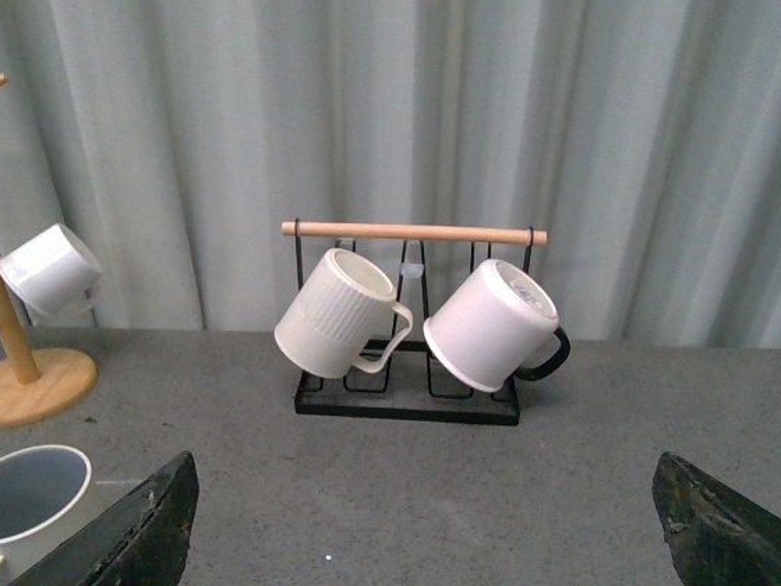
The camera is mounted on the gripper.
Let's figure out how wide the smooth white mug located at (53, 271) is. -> 7.6 cm.
